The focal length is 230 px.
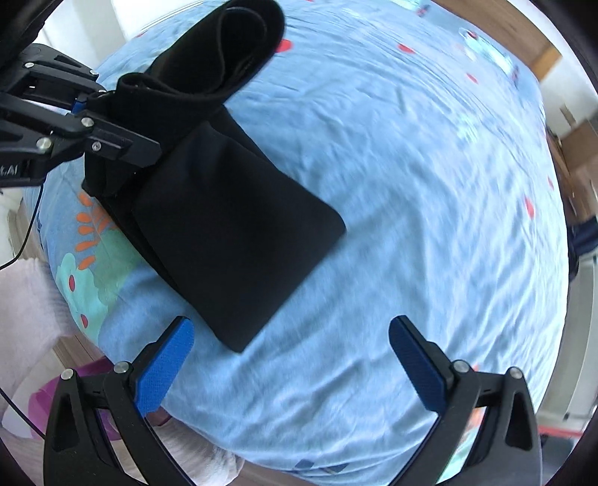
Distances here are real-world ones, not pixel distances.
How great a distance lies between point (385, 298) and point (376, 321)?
0.86 inches

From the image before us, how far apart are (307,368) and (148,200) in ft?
0.699

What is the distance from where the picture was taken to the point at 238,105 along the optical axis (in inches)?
9.40

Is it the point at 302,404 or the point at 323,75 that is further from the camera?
the point at 323,75

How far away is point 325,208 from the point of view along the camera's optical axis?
197 mm

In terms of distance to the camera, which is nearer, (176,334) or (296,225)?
(176,334)

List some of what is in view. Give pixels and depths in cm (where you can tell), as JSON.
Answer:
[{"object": "pink towel", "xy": [26, 307]}, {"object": "bedspread", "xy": [411, 187], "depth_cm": 21.9}, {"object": "pants", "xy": [232, 239], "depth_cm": 18.5}]

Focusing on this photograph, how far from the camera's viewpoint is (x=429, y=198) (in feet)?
0.717

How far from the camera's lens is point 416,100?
263 mm

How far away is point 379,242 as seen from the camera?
0.205m

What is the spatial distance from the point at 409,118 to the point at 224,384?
388 mm

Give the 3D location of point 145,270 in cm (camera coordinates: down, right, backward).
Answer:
(1.9, -14.0, -18.6)

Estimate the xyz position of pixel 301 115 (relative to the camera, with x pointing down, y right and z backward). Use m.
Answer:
(-0.157, 0.011, -0.234)

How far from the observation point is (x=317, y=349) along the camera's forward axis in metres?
0.178

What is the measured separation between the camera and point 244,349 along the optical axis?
173mm

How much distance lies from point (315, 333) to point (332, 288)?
4.0 cm

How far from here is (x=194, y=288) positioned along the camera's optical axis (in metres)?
0.175

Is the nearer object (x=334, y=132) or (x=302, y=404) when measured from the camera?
(x=302, y=404)
